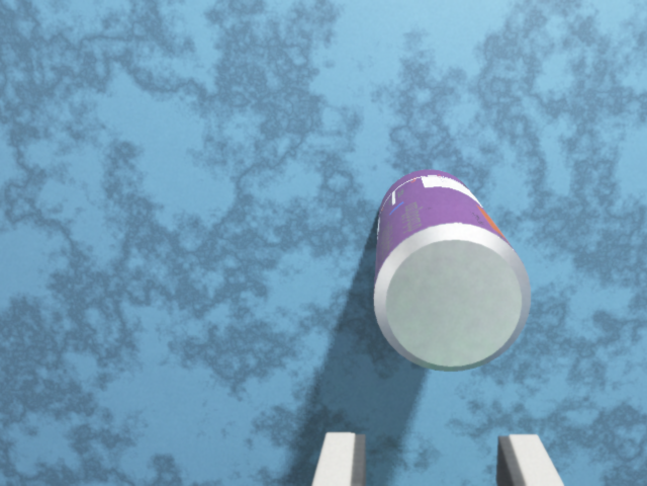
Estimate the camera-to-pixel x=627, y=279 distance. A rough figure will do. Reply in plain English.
0.33 m or so.
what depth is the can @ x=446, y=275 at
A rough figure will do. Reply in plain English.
Depth: 0.20 m.
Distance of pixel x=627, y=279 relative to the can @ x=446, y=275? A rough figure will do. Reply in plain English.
Roughly 0.18 m.
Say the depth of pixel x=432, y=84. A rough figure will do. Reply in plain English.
0.31 m.
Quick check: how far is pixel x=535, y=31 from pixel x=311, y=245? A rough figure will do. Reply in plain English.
roughly 0.16 m
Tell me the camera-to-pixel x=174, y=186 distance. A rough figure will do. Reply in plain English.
Pixel x=174, y=186 sits about 0.34 m away.
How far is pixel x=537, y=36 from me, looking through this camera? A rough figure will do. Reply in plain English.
Pixel x=537, y=36 sits about 0.30 m away.
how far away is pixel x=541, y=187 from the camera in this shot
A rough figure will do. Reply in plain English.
Estimated at 0.32 m.
